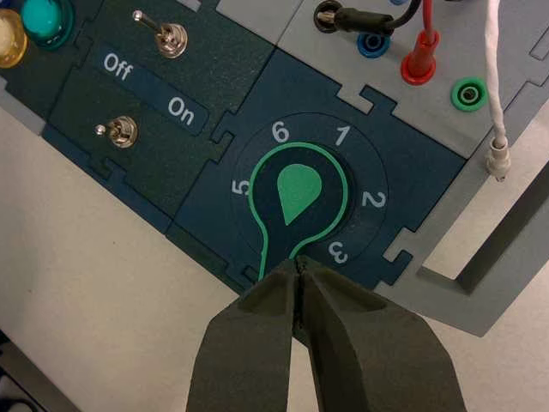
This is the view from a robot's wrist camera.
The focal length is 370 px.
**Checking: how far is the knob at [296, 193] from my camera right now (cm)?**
14.6 cm

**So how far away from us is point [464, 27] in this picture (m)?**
0.146 m

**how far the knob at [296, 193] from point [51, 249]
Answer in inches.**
10.7 in

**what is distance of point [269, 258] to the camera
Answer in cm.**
16.2 cm

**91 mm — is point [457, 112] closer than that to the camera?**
nope

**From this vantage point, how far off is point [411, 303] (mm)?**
157 mm

